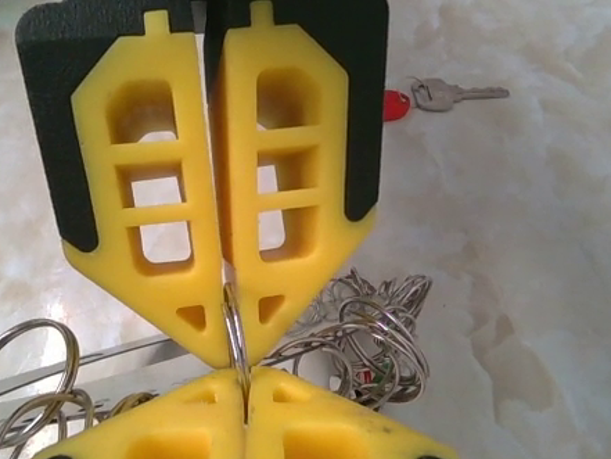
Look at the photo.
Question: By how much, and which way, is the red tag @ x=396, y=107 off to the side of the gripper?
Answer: 8.4 cm right.

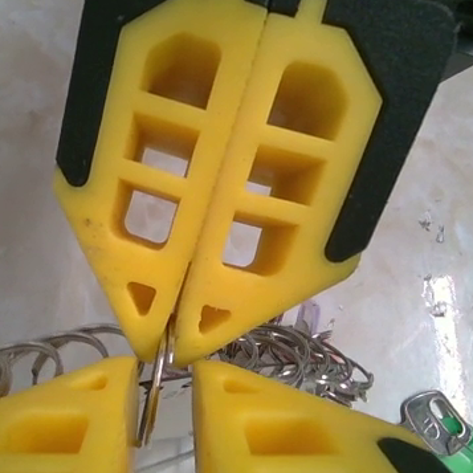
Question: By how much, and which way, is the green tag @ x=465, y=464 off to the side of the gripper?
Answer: 12.0 cm right.

